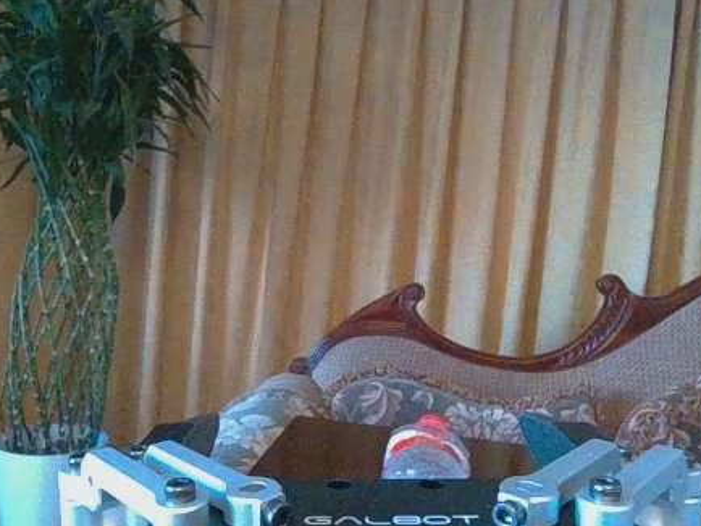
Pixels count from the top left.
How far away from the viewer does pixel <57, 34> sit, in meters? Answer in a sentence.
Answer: Pixel <57, 34> lies at roughly 1.698 meters from the camera.
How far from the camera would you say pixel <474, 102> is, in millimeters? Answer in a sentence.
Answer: The distance between the lens and pixel <474, 102> is 2377 millimeters.
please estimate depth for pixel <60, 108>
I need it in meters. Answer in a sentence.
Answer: Looking through the camera, pixel <60, 108> is about 1.722 meters away.
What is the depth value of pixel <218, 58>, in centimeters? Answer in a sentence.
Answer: Pixel <218, 58> has a depth from the camera of 248.8 centimeters.
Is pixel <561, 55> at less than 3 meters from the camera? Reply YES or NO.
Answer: YES
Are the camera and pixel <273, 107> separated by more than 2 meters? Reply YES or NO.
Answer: YES
